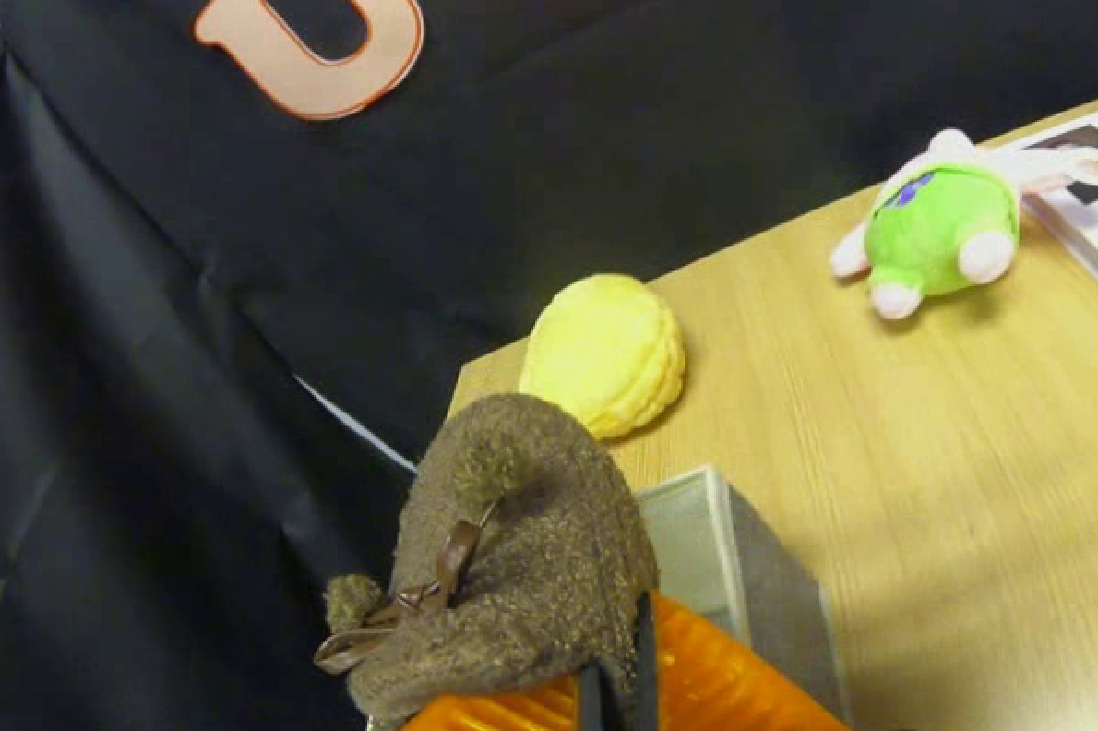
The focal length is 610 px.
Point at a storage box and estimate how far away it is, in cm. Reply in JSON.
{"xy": [750, 573], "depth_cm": 20.9}
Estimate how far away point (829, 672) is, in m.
0.277
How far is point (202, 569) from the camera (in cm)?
61.1
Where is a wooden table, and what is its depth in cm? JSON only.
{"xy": [1010, 547], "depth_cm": 28.4}
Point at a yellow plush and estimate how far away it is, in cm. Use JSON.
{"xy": [604, 353], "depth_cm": 48.3}
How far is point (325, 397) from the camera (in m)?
0.922
